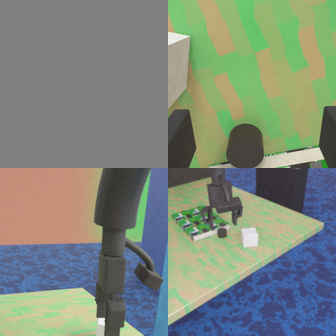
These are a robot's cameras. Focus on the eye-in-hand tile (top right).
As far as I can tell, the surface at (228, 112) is 182 mm from the camera.
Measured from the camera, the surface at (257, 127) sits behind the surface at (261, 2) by 41 mm.
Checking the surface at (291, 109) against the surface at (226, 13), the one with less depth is the surface at (226, 13).
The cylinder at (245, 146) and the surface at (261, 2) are 120 mm apart.
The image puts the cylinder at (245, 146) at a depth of 167 mm.
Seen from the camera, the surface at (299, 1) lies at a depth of 146 mm.
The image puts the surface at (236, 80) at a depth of 170 mm.
